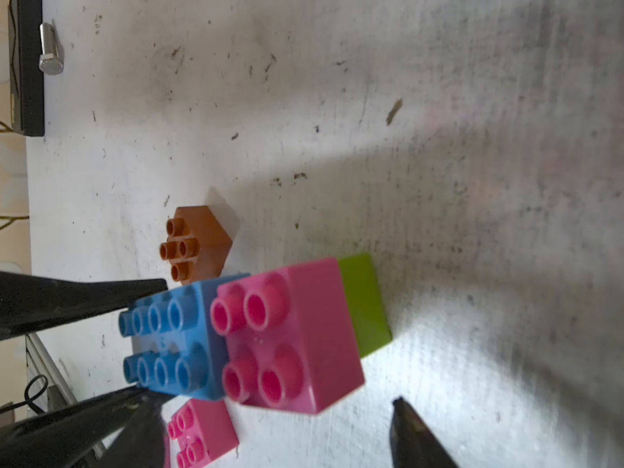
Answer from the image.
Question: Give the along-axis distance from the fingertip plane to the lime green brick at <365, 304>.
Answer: 3.8 centimetres from the fingertips.

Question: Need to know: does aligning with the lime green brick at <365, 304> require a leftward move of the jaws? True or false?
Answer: False

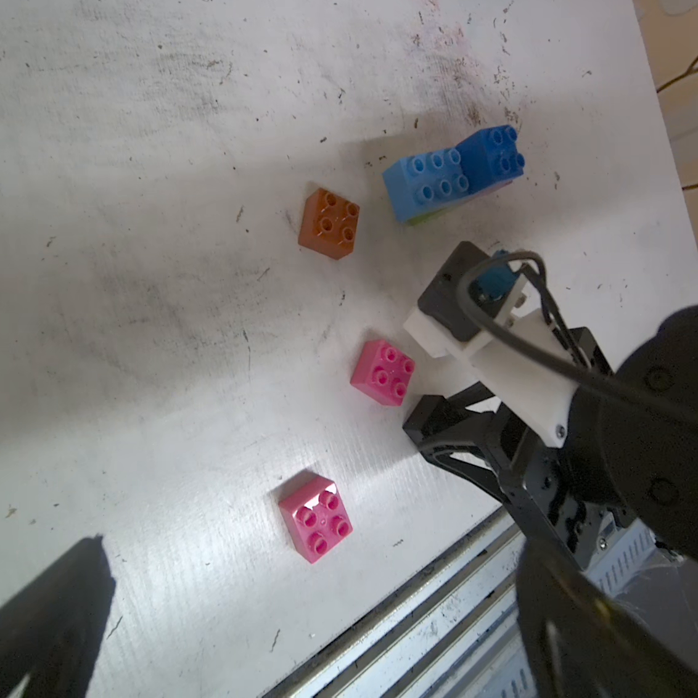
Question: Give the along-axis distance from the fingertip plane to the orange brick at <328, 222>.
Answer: 19.7 centimetres from the fingertips.

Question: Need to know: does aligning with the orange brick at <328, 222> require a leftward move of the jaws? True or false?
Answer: False

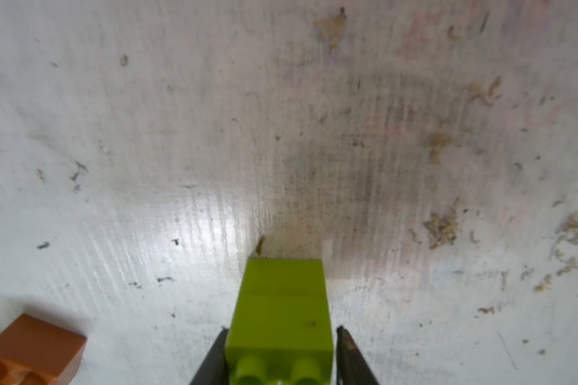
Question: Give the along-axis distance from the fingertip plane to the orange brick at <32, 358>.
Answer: 1.0 centimetres from the fingertips.

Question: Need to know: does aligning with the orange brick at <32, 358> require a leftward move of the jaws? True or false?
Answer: True

